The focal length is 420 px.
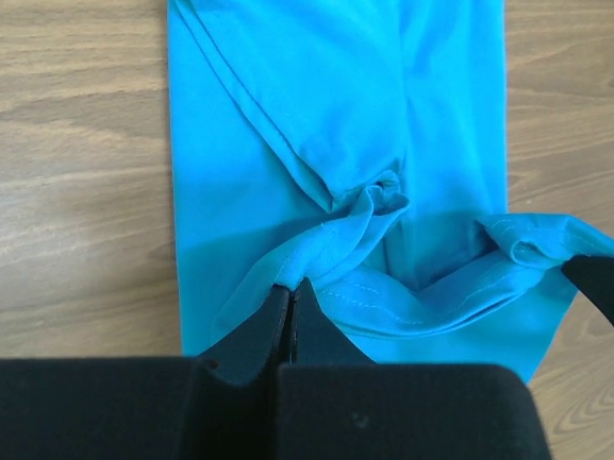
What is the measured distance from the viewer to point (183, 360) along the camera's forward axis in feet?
0.115

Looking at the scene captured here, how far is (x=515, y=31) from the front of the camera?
30.2cm

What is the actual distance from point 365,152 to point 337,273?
0.235 feet

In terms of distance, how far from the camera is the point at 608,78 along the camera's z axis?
34.7 cm

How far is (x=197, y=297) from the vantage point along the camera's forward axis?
0.688 feet

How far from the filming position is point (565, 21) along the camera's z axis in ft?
1.060

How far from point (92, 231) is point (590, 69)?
385 mm

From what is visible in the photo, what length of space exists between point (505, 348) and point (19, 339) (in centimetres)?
26.7

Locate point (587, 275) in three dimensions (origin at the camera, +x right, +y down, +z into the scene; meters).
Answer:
(0.147, 0.024, 0.214)

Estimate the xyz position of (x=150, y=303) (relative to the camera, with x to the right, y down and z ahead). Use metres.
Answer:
(-0.078, 0.036, 0.207)

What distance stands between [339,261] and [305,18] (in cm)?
13.2

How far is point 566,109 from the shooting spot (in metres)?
0.327

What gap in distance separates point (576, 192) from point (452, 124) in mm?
148

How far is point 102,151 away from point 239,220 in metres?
0.072

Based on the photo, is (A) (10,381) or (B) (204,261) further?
(B) (204,261)

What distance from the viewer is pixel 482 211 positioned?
10.78 inches

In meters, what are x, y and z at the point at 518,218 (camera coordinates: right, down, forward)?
(0.115, -0.006, 0.223)

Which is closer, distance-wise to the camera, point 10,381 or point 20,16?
point 10,381

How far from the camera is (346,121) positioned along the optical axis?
0.229 metres

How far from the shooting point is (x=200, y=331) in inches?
8.29

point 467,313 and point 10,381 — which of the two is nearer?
point 10,381
